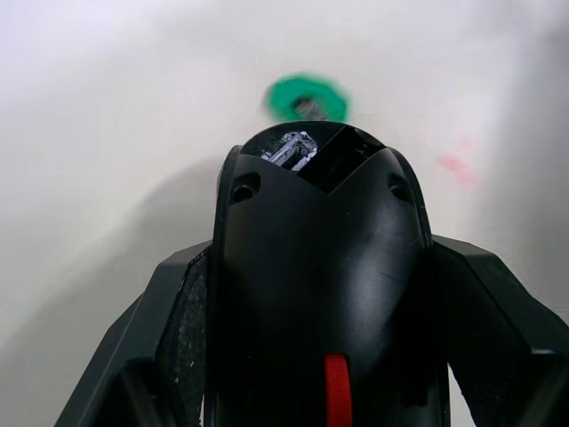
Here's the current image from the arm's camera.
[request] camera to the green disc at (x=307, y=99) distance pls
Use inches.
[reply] 8.1 in.
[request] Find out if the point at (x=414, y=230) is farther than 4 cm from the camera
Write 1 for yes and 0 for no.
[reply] 1
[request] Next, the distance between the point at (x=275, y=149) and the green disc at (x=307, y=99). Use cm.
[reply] 11.7 cm.
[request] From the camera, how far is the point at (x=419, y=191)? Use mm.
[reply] 100 mm.
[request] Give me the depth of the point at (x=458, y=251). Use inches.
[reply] 3.1 in.
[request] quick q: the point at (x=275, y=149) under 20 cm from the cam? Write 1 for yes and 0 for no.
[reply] 1
